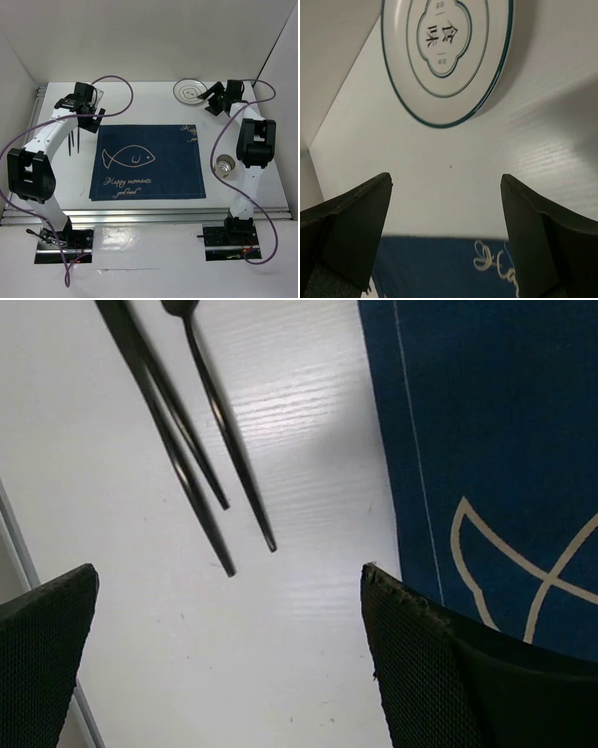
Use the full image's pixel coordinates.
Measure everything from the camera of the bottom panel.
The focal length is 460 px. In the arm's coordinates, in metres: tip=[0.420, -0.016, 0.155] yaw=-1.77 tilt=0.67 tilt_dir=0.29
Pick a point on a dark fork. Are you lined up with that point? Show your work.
Dark fork: at (210, 390)
Going straight down, the gripper lands at: (318, 484)
Gap right in the picture ≈ -0.067 m
Gap up in the picture ≈ 0.055 m
Picture right, in the arm's axes = (cos(yaw), sin(yaw)) = (cos(-1.77), sin(-1.77)) = (-0.198, -0.980)
Picture up, in the arm's axes = (-sin(yaw), cos(yaw)) = (0.980, -0.198)
Move = gap right · picture right + gap up · picture up = -0.067 · (-0.198, -0.980) + 0.055 · (0.980, -0.198) = (0.067, 0.055) m
New position = tip + move = (0.420, -0.016) + (0.067, 0.055) = (0.487, 0.039) m
Length of the move = √(0.067² + 0.055²) = 0.087 m
Lined up (within 0.02 m)? 0.087 ≥ 0.02, so no
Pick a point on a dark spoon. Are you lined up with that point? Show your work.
Dark spoon: at (132, 350)
Going straight down, the gripper lands at: (318, 484)
Gap right in the picture ≈ -0.122 m
Gap up in the picture ≈ 0.079 m
Picture right, in the arm's axes = (cos(yaw), sin(yaw)) = (cos(-1.77), sin(-1.77)) = (-0.198, -0.980)
Picture up, in the arm's axes = (-sin(yaw), cos(yaw)) = (0.980, -0.198)
Move = gap right · picture right + gap up · picture up = -0.122 · (-0.198, -0.980) + 0.079 · (0.980, -0.198) = (0.102, 0.104) m
New position = tip + move = (0.420, -0.016) + (0.102, 0.104) = (0.522, 0.088) m
Length of the move = √(0.102² + 0.104²) = 0.146 m
Lined up (within 0.02 m)? 0.146 ≥ 0.02, so no
